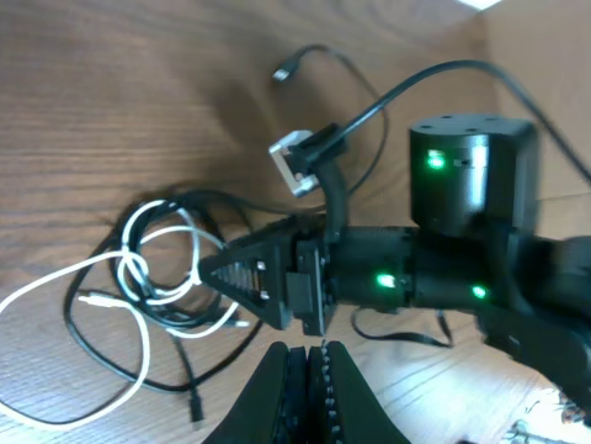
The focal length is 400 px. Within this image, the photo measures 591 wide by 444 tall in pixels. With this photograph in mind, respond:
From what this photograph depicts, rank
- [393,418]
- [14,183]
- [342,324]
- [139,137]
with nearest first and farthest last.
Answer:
[14,183]
[139,137]
[342,324]
[393,418]

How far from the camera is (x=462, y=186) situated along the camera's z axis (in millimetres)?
214

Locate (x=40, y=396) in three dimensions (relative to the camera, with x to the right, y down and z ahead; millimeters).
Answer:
(-175, 119, 277)

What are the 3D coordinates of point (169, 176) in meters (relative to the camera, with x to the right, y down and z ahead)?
(-0.110, -0.039, 0.353)

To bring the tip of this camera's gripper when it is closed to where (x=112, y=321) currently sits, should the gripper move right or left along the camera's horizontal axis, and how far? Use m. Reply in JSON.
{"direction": "left", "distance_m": 0.143}

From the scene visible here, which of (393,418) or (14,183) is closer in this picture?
(14,183)

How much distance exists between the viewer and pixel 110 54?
0.332 metres

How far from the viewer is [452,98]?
0.696 metres

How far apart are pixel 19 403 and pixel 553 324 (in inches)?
12.94

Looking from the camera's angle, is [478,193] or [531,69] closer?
[478,193]

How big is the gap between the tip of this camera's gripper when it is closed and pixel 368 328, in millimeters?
421

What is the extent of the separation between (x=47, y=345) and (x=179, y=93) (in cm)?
23.1

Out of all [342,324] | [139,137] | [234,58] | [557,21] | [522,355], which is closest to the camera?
[522,355]

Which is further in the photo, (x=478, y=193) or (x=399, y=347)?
(x=399, y=347)

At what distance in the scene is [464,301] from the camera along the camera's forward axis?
9.46 inches

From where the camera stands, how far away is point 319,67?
1.600ft

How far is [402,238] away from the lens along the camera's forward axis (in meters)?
0.260

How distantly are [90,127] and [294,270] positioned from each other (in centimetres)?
20.0

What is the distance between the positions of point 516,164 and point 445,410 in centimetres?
50.3

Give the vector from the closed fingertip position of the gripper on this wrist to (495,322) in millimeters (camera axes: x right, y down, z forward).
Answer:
(108, 21, 119)

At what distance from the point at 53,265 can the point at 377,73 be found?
1.526 ft

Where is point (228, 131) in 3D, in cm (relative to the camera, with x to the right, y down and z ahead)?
(-6.6, -8.9, 39.7)

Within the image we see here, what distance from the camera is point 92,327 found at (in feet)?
0.993

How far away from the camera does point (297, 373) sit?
0.081 metres

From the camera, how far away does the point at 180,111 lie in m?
0.366

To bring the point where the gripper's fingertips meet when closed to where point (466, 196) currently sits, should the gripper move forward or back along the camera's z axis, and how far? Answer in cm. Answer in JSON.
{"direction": "forward", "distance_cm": 12.0}

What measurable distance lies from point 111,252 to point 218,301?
0.101 meters
